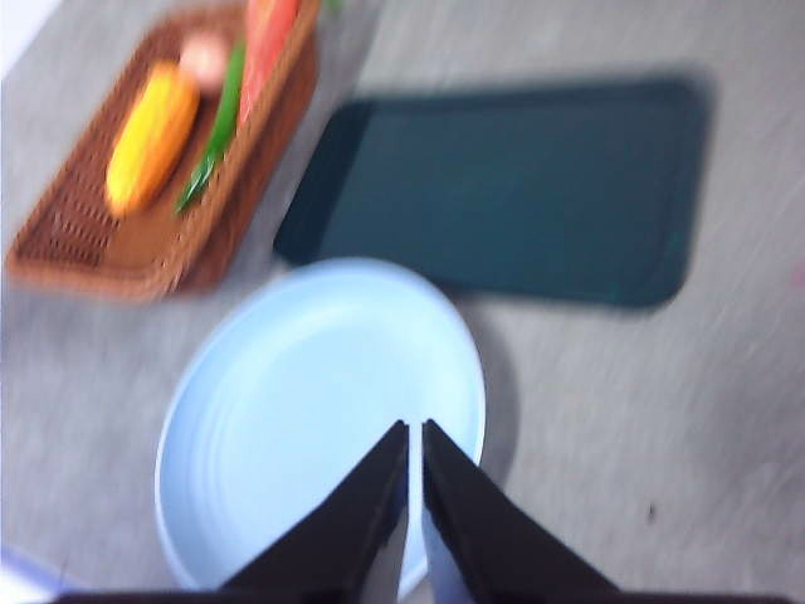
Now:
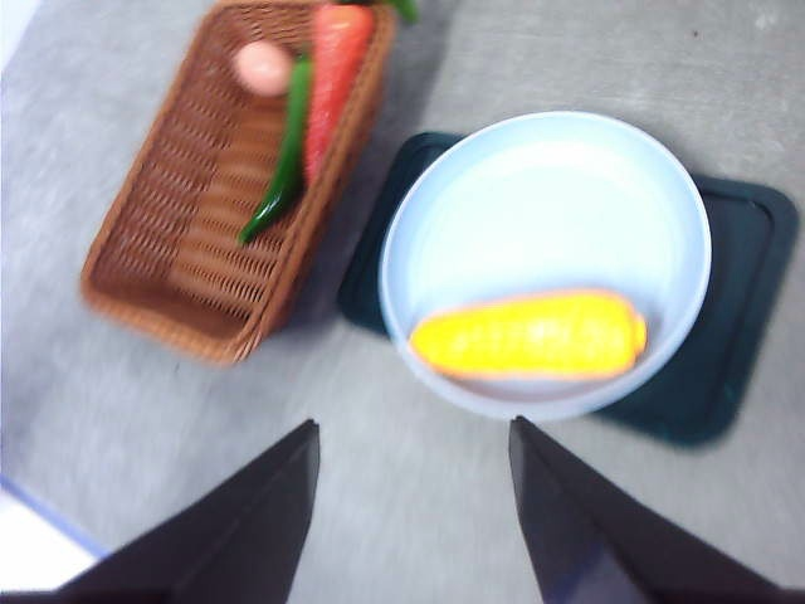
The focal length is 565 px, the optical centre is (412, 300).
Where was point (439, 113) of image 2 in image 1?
[368, 85]
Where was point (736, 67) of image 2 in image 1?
out of view
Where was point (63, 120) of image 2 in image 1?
[15, 153]
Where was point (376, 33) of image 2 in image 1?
[303, 7]
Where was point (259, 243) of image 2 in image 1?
[195, 216]
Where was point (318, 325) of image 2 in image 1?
[253, 280]
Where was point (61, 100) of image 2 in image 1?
[15, 138]
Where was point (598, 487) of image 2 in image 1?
on the gripper
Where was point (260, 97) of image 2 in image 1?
[202, 97]
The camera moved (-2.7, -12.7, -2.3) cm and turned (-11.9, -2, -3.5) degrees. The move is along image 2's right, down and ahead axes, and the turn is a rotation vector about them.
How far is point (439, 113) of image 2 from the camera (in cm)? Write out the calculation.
In image 1: (368, 85)
Lens distortion: small
With the camera's turn undone = (368, 85) rotated by (11.9, 2, 3.5) degrees = (403, -65)
Disparity in y = -65 - 113 = -178 px
Pixels from centre = -65 - 300 = -365 px
Depth = (focal length · move down - pixels from centre · move ahead) / disparity = (565 · (-12.7) - (-365) · (-2.3)) / (-178) = (-7175.5 - 839.5) / (-178) = -8015 / (-178) = 45.0 cm
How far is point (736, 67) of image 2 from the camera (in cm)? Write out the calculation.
In image 1: out of view, so can't triangulate
Depth by eye ≈ 36.7 cm
